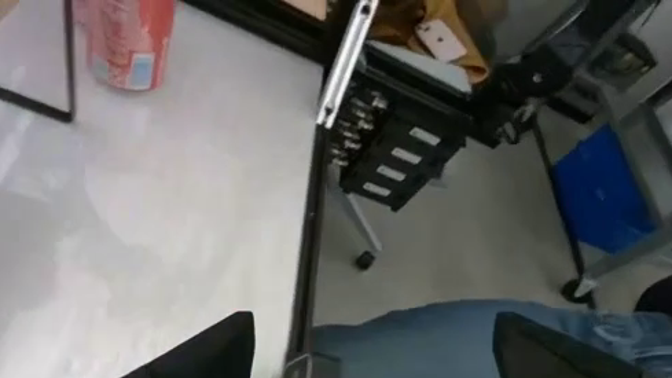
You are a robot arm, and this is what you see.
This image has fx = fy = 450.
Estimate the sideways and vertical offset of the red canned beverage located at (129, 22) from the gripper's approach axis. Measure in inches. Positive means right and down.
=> (-6.7, -4.2)
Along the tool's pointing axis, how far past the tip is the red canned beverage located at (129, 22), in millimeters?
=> 293
